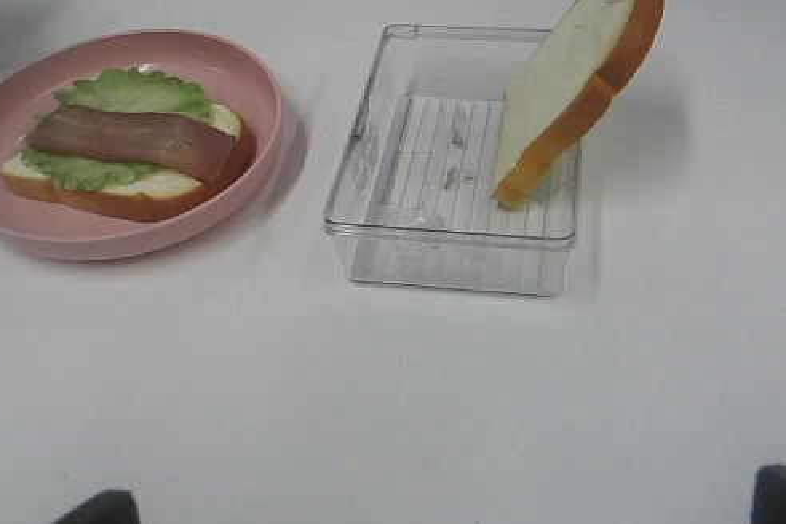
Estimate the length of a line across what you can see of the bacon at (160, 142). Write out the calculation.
True size ≈ 11.8 cm
Opposite edges: (43, 120), (228, 155)
Size in pixels = √((228 - 43)² + (155 - 120)²) = 188 px
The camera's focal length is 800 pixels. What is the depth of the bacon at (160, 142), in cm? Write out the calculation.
Distance from the camera = focal length · true size / size in pixels = 800 · 11.8 / 188 = 50.2 cm
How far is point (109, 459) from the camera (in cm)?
38.7
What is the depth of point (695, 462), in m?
0.37
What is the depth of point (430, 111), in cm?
54.2
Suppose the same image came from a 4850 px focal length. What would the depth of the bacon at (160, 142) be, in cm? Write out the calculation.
Distance from the camera = focal length · true size / size in pixels = 4850 · 11.8 / 188 = 304.4 cm
